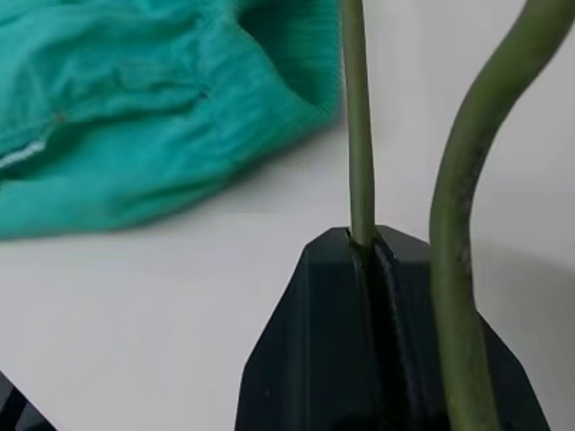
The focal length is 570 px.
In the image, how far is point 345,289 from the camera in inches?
2.82

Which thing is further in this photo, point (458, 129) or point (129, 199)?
point (129, 199)

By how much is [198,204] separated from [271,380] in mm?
95

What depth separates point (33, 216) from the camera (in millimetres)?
177

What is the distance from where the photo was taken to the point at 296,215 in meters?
0.141

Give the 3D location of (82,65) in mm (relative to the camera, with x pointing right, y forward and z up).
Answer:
(-61, 166, 45)

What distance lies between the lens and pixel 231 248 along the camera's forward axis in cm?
14.7

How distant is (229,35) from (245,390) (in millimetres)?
105

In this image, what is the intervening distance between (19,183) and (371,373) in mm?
154

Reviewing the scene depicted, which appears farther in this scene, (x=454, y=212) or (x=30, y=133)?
(x=30, y=133)

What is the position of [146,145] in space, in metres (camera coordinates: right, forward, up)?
(-0.040, 0.162, 0.020)

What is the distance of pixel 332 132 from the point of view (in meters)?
0.140

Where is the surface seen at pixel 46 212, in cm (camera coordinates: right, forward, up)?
(-7.4, 17.4, 0.1)

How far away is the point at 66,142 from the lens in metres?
0.176

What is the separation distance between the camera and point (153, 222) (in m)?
0.160

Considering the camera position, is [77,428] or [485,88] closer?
[485,88]

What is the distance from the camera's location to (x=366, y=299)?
7.1cm

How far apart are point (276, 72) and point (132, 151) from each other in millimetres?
50

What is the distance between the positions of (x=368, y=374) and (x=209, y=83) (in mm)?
108

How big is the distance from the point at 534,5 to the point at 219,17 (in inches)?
4.37

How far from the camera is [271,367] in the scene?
0.066 meters
